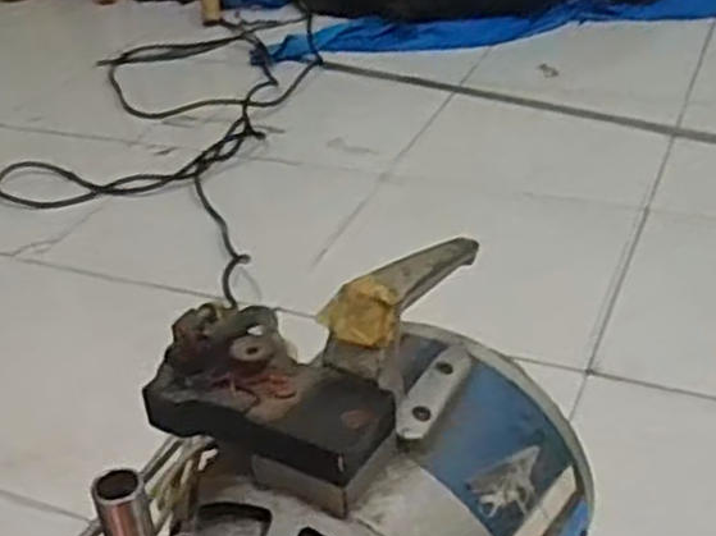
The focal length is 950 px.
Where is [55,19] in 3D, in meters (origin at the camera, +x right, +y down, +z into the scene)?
(-0.698, -0.570, 2.195)

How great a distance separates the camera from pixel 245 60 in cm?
191.7

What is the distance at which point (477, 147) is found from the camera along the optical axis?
61.12 inches

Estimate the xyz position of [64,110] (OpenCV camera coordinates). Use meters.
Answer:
(-0.560, -0.299, 1.803)

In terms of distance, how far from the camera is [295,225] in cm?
138.2

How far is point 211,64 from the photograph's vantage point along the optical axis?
1911mm

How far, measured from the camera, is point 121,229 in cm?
139.9

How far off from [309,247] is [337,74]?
1.962ft

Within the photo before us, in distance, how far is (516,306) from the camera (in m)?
1.558

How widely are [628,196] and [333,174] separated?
45.5cm

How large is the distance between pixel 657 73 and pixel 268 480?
159.3cm

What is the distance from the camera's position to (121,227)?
1399 millimetres

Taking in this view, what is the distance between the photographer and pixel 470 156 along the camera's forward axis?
1.554m

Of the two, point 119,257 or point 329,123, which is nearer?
point 119,257

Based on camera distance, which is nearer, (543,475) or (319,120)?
(543,475)

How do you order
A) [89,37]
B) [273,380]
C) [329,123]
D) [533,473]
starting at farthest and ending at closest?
1. [89,37]
2. [329,123]
3. [533,473]
4. [273,380]

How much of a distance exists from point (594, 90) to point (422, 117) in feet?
1.115

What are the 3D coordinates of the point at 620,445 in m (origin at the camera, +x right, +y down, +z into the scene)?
(0.271, 0.185, 0.989)

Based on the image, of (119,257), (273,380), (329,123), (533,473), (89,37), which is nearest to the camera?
(273,380)

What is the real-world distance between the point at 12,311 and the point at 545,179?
83.9 centimetres

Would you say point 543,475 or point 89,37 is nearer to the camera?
point 543,475

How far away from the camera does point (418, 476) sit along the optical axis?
0.356 m

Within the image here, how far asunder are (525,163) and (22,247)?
0.789 m
